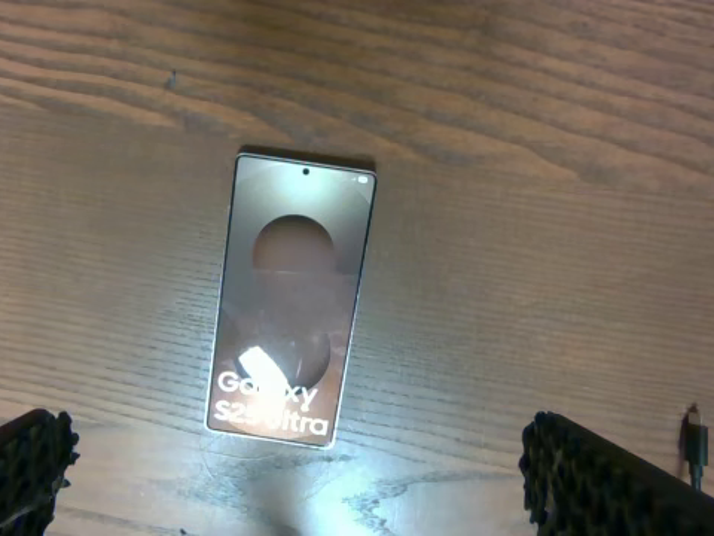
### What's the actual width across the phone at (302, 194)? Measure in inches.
2.9 inches

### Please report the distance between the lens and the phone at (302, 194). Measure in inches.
10.2 inches

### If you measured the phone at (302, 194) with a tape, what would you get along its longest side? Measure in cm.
16.5 centimetres

